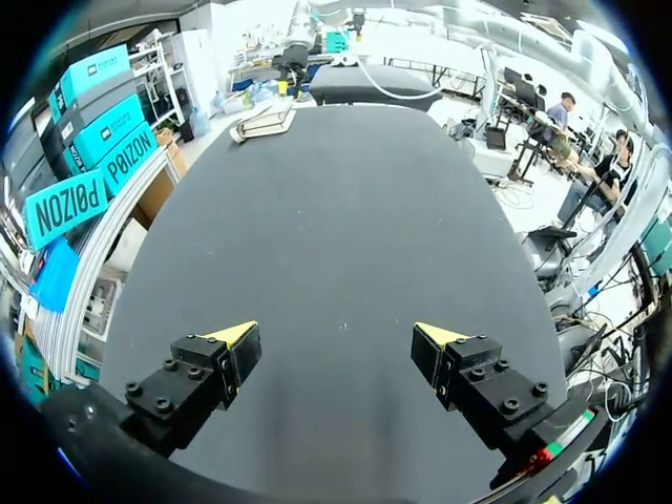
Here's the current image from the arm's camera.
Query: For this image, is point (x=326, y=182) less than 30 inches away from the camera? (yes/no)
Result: yes
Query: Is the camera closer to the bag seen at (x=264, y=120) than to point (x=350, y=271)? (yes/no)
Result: no
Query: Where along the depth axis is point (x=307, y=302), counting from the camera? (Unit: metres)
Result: Close to 0.251 metres.
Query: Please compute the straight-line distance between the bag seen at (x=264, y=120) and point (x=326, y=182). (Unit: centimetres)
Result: That's roughly 31.6 centimetres.
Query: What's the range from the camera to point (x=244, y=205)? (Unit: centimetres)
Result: Point (x=244, y=205) sits about 36.2 centimetres away.
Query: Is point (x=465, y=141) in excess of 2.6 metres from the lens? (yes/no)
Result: no
